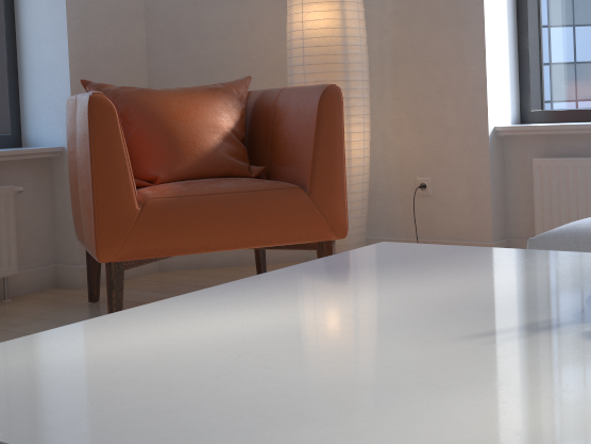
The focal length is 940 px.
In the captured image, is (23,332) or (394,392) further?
(23,332)

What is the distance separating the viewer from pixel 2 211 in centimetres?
374

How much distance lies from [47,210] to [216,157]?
1060 millimetres

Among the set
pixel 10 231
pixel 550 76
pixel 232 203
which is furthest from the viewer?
pixel 550 76

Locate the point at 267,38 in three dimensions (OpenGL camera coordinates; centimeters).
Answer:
(-13, 85, -433)

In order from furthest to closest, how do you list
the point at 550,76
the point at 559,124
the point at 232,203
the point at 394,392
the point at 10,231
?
1. the point at 550,76
2. the point at 559,124
3. the point at 10,231
4. the point at 232,203
5. the point at 394,392

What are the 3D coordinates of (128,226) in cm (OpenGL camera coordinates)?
(-53, -1, -299)

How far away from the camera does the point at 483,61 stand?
4033 millimetres

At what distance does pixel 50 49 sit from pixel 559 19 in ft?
7.51

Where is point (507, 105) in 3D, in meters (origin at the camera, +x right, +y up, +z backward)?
(0.96, 0.52, -4.21)

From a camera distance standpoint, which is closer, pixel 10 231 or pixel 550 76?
pixel 10 231

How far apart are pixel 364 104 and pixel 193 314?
2797 mm

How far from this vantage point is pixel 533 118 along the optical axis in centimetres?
429

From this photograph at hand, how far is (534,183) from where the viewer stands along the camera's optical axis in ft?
13.2

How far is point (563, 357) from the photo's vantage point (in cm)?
96

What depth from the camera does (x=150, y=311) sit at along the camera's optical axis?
4.21 feet

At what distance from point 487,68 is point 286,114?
1.10 metres

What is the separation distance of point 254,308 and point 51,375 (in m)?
0.35

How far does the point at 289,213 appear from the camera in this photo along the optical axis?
10.4ft

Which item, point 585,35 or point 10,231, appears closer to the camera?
point 10,231

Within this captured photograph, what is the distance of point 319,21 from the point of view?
3.85 metres

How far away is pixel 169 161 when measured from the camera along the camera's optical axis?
10.8ft

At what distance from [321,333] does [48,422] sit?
37 cm
